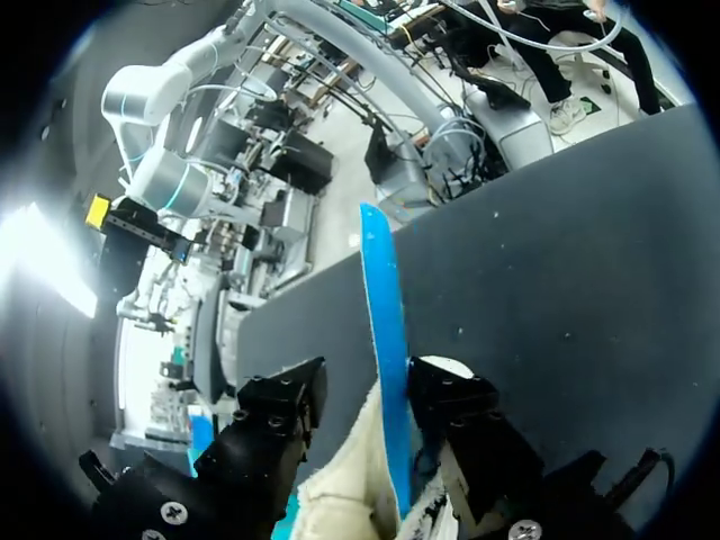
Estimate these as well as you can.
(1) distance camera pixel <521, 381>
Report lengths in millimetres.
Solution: Approx. 130 millimetres.
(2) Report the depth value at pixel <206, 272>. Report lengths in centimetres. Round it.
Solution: Approx. 368 centimetres.
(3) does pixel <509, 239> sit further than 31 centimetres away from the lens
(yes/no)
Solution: No.
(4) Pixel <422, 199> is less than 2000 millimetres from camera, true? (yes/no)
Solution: Yes.
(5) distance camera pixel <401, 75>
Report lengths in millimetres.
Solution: Approx. 583 millimetres.
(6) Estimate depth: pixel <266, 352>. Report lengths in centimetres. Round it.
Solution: Approx. 43 centimetres.
